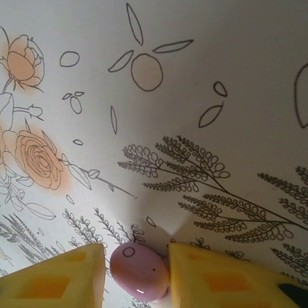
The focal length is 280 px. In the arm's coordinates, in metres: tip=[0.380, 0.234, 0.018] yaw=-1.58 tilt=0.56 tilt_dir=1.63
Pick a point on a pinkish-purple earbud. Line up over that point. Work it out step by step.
Pinkish-purple earbud: pixel (138, 270)
Where the gripper would land: (136, 254)
Gap right in the picture ≈ 0.003 m
Gap up in the picture ≈ -0.002 m
Picture right, in the arm's axes = (cos(yaw), sin(yaw)) = (cos(-1.58), sin(-1.58)) = (-0.009, -1.000)
Picture up, in the arm's axes = (-sin(yaw), cos(yaw)) = (1.000, -0.009)
Move = gap right · picture right + gap up · picture up = 0.003 · (-0.009, -1.000) + (-0.002) · (1.000, -0.009) = (-0.002, -0.003) m
Target = tip + move = (0.380, 0.234) + (-0.002, -0.003) = (0.378, 0.231) m
Length of the move = √((-0.002)² + (-0.003)²) = 0.004 m
Lined up to begin with (within 0.02 m)? 0.004 < 0.02, so yes
